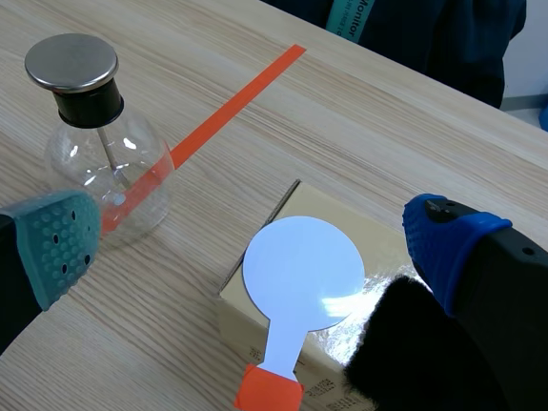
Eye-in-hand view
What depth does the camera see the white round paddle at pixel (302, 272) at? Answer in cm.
around 21.1 centimetres
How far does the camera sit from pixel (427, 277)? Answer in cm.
around 10.4 centimetres
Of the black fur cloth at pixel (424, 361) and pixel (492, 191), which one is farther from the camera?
pixel (492, 191)
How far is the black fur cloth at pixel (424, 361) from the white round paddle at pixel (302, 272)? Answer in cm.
around 7.7 centimetres
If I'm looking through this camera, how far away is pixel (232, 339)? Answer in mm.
around 263 millimetres
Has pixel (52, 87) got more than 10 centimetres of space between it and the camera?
yes
